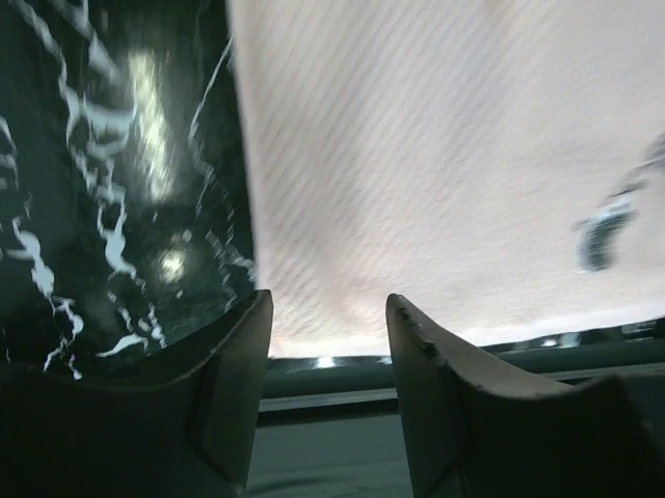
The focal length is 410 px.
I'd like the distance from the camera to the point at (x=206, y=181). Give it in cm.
~16.6cm
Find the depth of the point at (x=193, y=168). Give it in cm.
~16.3cm
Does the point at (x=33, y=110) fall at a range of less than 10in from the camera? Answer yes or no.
yes
